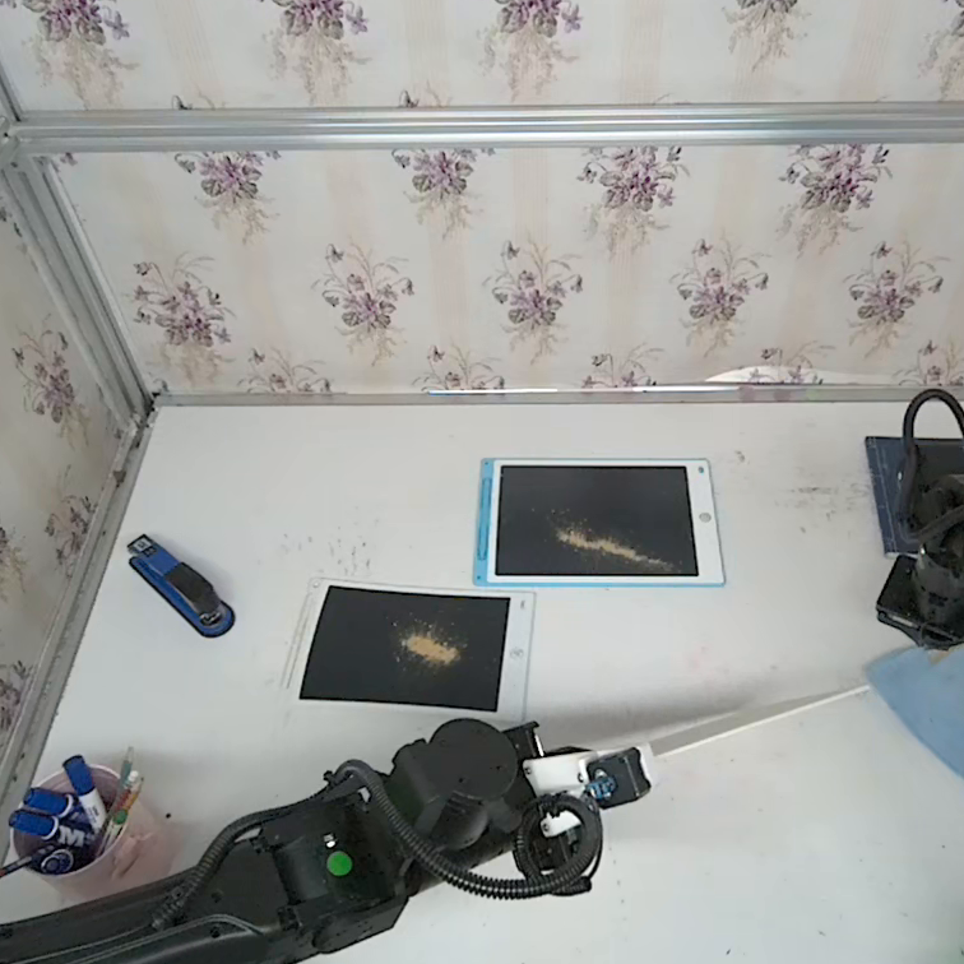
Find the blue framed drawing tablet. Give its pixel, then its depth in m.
(605, 522), 1.106 m
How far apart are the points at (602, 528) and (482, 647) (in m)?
0.20
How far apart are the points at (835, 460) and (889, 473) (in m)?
0.07
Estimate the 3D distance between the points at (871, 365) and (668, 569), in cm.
44.9
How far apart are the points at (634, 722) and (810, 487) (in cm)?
38.7
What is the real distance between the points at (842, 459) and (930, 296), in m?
0.24
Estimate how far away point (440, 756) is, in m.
0.56
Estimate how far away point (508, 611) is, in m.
1.02
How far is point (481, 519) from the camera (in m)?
1.10
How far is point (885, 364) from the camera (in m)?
1.27
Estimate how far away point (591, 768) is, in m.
0.61
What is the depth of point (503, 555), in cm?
107.5
